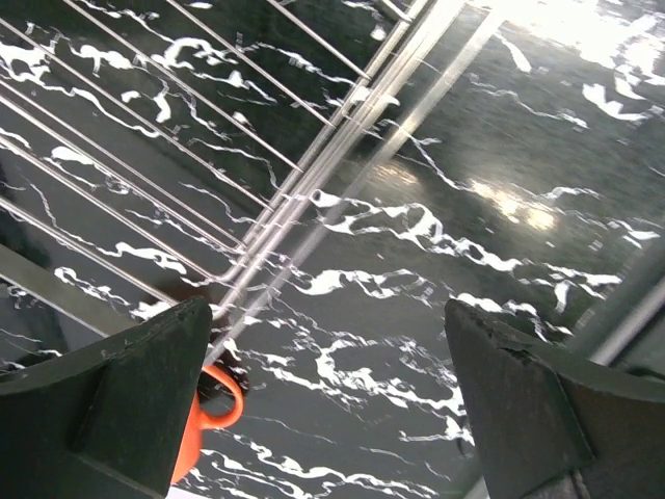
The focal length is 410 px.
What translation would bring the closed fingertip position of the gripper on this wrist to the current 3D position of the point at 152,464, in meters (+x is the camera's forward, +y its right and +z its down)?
(-0.048, -0.044, 0.034)

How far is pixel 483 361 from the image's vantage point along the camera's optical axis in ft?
0.377

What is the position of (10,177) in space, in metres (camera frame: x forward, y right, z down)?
(0.278, -0.224, -0.053)

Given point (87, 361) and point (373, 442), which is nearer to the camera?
point (87, 361)

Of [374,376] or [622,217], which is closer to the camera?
[622,217]

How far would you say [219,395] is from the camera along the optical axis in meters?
0.359

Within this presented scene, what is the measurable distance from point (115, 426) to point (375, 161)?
0.642 feet

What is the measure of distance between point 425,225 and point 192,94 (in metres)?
0.161

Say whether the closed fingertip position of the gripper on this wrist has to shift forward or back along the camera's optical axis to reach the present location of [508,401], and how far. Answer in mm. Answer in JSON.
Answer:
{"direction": "back", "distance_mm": 51}

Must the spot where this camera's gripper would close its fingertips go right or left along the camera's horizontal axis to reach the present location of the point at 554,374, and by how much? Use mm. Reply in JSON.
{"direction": "right", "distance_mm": 46}

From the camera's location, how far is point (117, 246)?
0.968 ft

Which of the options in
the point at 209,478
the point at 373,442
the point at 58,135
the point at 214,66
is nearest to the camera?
the point at 214,66

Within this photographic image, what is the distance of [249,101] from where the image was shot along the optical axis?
23.4cm

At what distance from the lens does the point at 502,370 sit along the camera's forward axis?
10.3 centimetres

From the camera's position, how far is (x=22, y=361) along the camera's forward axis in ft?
1.215

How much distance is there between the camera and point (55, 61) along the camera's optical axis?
23.7 cm

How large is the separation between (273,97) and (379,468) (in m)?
0.337

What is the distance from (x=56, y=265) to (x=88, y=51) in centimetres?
16.6

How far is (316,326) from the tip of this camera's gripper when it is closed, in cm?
16.3

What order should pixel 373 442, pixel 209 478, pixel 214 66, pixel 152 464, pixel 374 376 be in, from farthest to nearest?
pixel 209 478
pixel 373 442
pixel 374 376
pixel 214 66
pixel 152 464

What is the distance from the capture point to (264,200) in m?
0.263

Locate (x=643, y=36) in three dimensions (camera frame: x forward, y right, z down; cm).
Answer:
(19.6, 15.1, -10.6)

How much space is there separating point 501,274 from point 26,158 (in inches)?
12.89

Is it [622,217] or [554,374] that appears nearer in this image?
[554,374]

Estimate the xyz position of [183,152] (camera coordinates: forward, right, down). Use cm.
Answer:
(25.4, -9.5, -6.4)

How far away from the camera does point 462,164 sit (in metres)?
0.236

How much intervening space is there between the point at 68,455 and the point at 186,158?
215mm
